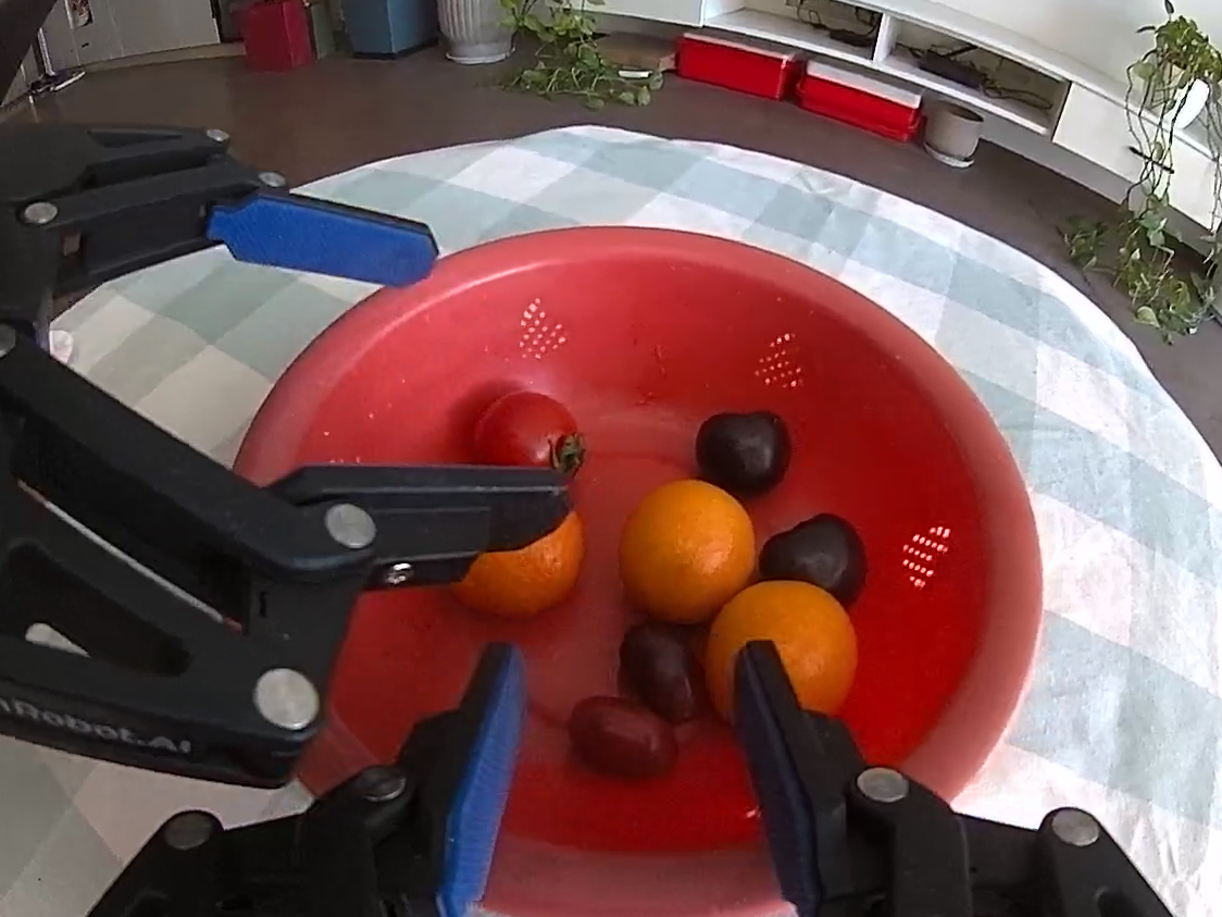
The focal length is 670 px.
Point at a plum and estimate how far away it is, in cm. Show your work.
Pixel: (663, 667)
Edge pixels: (659, 622), (659, 717)
Span in the image = 717 - 622 = 95 px
Physical span ≈ 2.4 cm
Distance = focal length * physical span / span in the image = 670 * 2.4 / 95 = 16.9 cm
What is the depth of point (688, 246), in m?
0.20
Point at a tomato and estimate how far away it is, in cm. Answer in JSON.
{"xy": [527, 430], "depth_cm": 19.2}
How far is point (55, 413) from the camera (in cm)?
6.0
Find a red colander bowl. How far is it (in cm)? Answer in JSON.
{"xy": [984, 444], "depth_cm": 15.5}
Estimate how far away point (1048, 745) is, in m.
0.16
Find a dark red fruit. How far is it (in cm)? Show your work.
Pixel: (622, 734)
Edge pixels: (567, 730), (677, 746)
Span in the image = sqrt((677 - 567)^2 + (746 - 730)^2) = 111 px
Physical span ≈ 2.7 cm
Distance = focal length * physical span / span in the image = 670 * 2.7 / 111 = 16.3 cm
